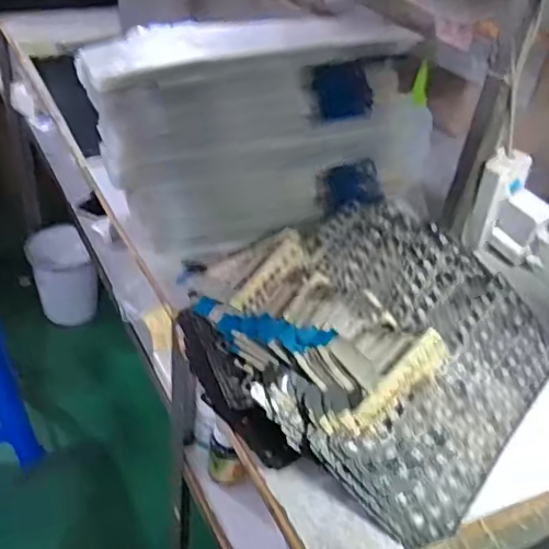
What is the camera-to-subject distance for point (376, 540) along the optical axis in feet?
1.55

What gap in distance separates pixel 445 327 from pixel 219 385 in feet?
0.76

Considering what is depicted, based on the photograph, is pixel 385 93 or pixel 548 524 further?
pixel 385 93

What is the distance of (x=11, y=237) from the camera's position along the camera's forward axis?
74.79 inches

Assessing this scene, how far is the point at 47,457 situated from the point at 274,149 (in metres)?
1.04

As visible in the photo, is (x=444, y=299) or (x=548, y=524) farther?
(x=444, y=299)

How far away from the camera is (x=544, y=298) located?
78.7 cm

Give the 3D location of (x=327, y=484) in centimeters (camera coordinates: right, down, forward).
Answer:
(4.2, 17.7, 50.3)

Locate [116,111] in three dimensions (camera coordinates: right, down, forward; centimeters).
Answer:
(-17.0, -17.1, 64.5)

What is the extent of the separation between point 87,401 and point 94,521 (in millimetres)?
380

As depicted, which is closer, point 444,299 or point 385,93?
point 444,299

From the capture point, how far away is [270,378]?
0.52m

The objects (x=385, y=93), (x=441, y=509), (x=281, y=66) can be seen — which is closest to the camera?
(x=441, y=509)

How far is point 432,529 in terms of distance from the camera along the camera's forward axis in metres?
0.49

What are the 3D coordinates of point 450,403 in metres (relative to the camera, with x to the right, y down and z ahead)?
(0.156, 0.119, 0.565)

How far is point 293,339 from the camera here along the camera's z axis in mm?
530

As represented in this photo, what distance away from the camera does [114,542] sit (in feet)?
4.02

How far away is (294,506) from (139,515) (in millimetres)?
917

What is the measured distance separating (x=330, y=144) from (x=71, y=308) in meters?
1.22

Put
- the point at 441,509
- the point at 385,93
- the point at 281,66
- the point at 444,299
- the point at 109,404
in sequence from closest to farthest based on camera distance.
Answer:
the point at 441,509 < the point at 444,299 < the point at 281,66 < the point at 385,93 < the point at 109,404

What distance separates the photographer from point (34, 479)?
1366mm

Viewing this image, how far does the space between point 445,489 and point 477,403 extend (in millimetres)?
99

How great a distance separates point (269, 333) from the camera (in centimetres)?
53.1
